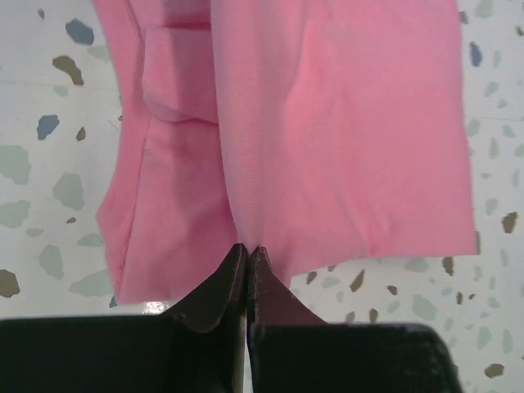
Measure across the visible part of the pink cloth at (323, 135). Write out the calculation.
Real size ≈ 23.8 cm
Opposite edges: (120, 150), (463, 126)
Size in the image = √((463 - 120)² + (150 - 126)²) = 344 px
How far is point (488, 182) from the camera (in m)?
0.260
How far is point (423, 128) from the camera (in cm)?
22.6
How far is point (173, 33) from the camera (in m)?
0.178
